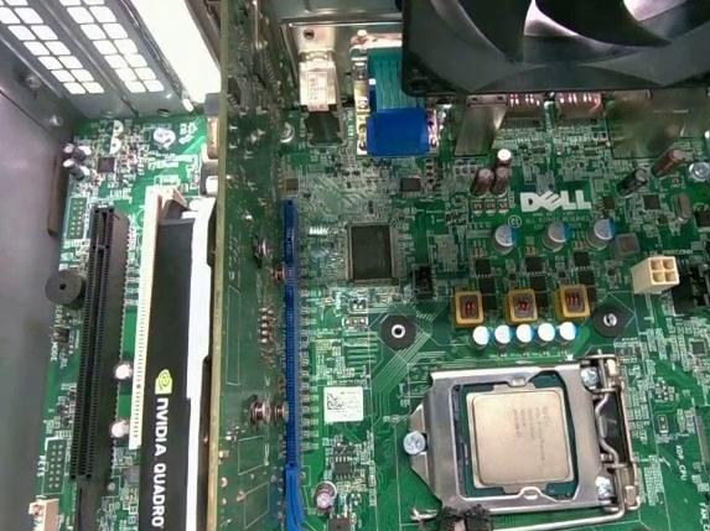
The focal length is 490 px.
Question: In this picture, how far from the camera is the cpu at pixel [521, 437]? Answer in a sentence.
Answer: From the lens, the cpu at pixel [521, 437] is about 15.8 cm away.

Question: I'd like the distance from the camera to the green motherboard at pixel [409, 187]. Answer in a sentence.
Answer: In this image, the depth of the green motherboard at pixel [409, 187] is roughly 18.1 cm.

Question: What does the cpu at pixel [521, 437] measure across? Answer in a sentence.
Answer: The width across the cpu at pixel [521, 437] works out to 3.1 cm.

